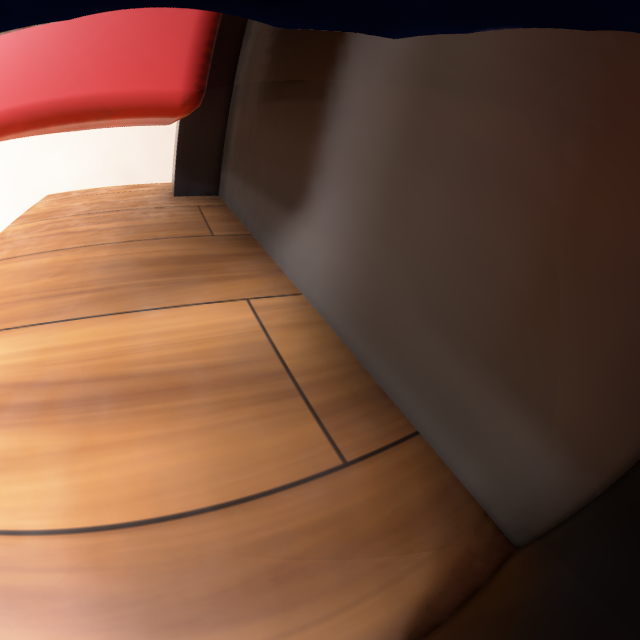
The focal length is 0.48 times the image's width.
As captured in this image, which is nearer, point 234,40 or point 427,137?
point 427,137

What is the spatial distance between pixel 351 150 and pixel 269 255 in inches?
6.01

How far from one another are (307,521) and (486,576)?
3.12 inches

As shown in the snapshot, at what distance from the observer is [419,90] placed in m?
0.111

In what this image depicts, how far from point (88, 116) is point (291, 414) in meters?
0.160

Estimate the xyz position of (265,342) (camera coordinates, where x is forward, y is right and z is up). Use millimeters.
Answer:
(182, -33, -14)

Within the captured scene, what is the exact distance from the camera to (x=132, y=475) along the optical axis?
0.309 feet

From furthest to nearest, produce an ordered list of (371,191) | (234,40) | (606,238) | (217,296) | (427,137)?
1. (234,40)
2. (217,296)
3. (371,191)
4. (427,137)
5. (606,238)

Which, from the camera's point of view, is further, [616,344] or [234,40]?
[234,40]

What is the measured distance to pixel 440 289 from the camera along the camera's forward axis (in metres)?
0.125

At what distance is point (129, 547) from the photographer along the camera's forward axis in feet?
0.231

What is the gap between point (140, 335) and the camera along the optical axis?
0.531 feet

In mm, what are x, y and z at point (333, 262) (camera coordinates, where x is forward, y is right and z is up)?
(196, 9, 37)

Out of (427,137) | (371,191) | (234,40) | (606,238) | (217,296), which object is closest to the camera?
(606,238)

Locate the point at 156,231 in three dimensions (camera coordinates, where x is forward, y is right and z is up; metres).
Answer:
(0.302, -0.185, 0.100)

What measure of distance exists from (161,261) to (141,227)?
10.9 cm

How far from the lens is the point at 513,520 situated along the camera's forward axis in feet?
0.306

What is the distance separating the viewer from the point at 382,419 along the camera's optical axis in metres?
0.148

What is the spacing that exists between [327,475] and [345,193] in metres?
0.154

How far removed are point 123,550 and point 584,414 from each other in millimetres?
163

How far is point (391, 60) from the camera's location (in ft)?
0.391

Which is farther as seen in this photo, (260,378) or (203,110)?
(203,110)

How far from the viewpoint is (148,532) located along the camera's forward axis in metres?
0.078
